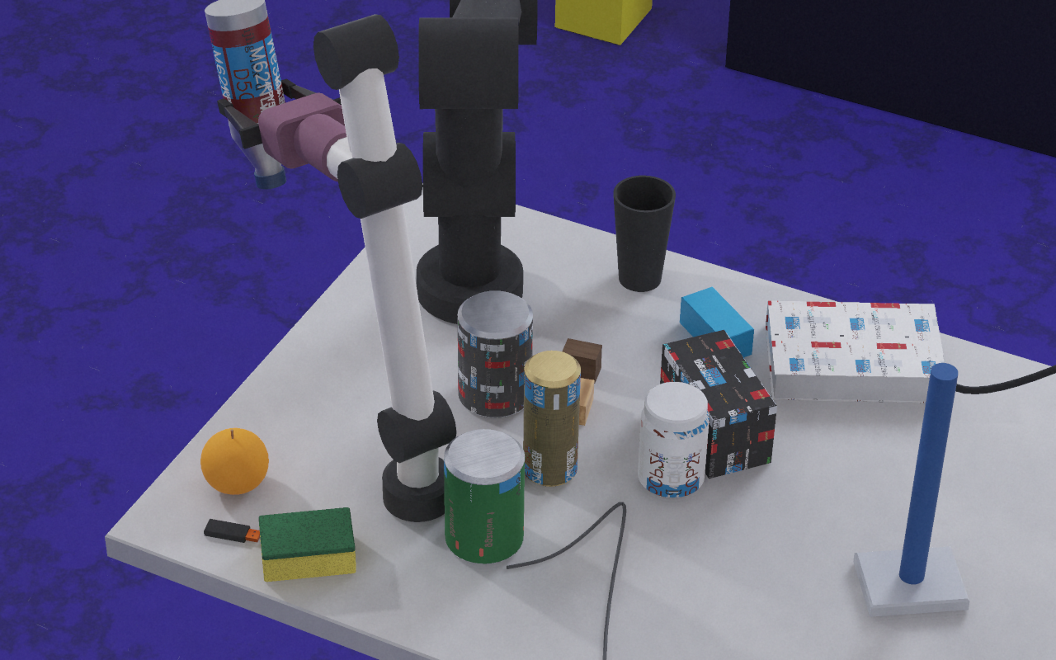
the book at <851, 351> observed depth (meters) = 2.43
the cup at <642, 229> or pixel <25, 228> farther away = pixel <25, 228>
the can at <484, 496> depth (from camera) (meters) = 2.17
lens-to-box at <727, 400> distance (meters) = 2.30
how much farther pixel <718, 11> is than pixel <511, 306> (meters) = 2.02
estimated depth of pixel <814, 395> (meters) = 2.42
